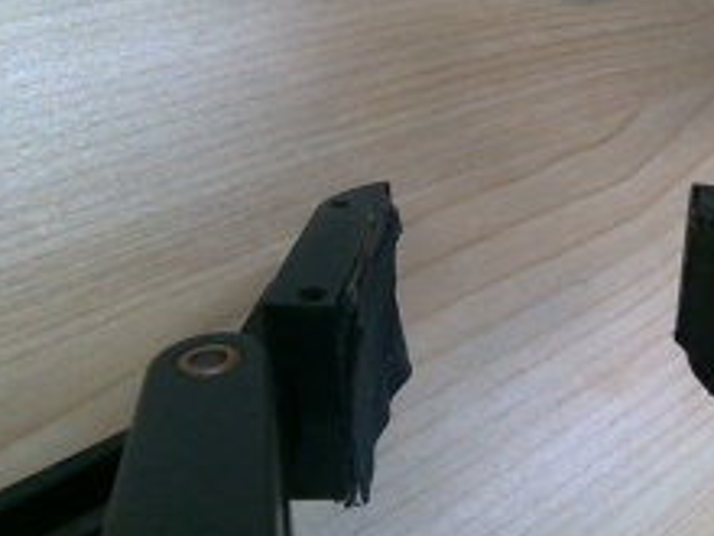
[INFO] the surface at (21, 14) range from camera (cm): 11.6
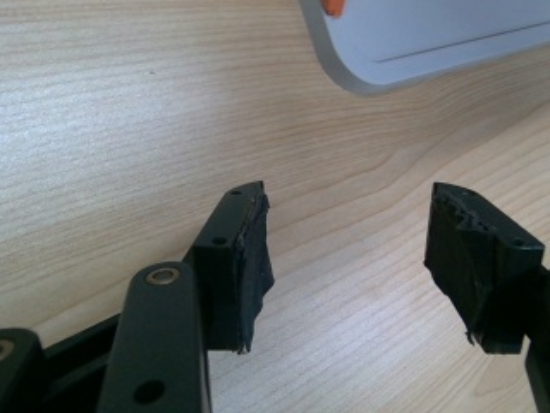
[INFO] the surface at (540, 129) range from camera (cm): 20.6
